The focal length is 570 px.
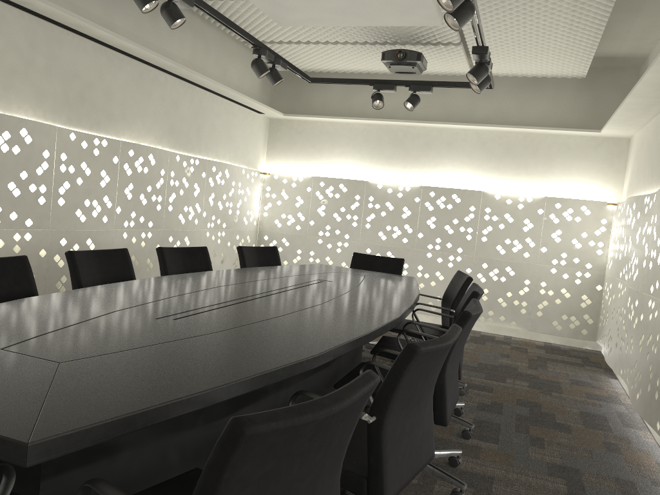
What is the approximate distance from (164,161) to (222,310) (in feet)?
9.26

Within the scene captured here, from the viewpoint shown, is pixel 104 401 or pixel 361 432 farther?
pixel 361 432

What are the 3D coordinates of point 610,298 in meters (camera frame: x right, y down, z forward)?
(2.59, 0.47, 5.28)

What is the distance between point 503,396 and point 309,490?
290 cm

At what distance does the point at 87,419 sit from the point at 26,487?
444 millimetres

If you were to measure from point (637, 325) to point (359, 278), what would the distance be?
5.90 ft

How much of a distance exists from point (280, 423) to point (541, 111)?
17.7 ft

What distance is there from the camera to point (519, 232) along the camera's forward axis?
5522 mm

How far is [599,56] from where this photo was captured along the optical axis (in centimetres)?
507

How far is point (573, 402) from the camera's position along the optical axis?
12.1ft

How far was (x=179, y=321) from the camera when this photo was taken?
1.89 meters

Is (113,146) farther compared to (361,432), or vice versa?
(113,146)

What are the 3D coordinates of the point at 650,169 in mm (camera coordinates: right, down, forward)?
(2380, -578, 4251)

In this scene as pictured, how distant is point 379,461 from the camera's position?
4.93ft

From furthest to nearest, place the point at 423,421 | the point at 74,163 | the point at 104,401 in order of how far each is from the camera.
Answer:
the point at 74,163
the point at 423,421
the point at 104,401

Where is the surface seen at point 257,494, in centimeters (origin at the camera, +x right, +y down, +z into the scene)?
(-12, 40, 93)

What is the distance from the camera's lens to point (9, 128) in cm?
323

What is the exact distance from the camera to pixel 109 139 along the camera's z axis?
4.03 m

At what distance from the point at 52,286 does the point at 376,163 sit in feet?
11.6

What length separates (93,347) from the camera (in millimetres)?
1481

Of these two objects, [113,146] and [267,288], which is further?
[113,146]

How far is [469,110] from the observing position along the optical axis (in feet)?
19.0

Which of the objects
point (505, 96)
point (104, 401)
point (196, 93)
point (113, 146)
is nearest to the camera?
point (104, 401)
